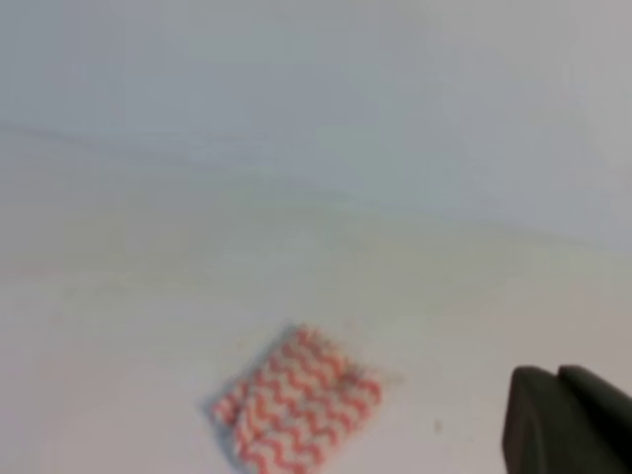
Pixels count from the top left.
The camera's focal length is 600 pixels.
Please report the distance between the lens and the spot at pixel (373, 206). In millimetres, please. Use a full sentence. From the viewpoint of this photo, the spot at pixel (373, 206) is 637 mm away.
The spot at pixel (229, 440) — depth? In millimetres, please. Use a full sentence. From the viewpoint of this photo, the spot at pixel (229, 440) is 442 mm away.
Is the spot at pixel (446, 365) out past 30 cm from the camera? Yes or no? Yes.
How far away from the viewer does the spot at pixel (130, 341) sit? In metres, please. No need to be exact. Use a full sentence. The camera sees the spot at pixel (130, 341) at a depth of 0.50 m.
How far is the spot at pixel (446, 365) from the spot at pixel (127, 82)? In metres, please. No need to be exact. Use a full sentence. The spot at pixel (127, 82) lies at a distance from the spot at pixel (446, 365) of about 0.42 m.
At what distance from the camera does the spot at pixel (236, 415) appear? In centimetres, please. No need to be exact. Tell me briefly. The depth of the spot at pixel (236, 415) is 45 cm.
